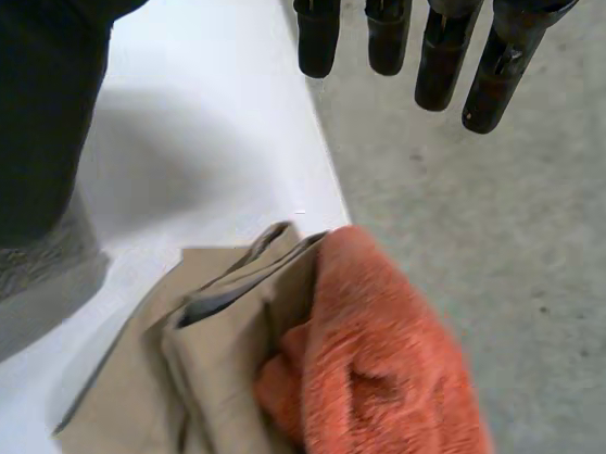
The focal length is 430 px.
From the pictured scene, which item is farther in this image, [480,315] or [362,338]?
[480,315]

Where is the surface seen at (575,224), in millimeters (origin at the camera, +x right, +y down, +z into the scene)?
(321, -3, 502)

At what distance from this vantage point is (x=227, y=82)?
0.352 meters

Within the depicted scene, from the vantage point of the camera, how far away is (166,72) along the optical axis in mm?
279

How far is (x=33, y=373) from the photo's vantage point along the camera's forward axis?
0.160 m

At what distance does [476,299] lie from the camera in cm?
56.7

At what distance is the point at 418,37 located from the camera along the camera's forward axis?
19.64 inches

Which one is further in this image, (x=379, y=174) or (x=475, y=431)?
(x=379, y=174)

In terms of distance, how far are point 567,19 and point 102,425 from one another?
544 mm

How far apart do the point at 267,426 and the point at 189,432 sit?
0.111 feet

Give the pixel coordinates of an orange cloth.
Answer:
[392,374]

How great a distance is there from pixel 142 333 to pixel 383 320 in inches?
4.66

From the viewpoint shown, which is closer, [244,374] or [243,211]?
[244,374]

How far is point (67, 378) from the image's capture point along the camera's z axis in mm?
171

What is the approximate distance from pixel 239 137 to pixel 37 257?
0.674 ft

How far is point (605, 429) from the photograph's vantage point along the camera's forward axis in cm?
55.9

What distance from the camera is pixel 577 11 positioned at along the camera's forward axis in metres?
0.444

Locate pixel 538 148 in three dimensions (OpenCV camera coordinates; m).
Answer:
(0.272, -0.091, 0.492)

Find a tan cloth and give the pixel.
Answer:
[209,406]
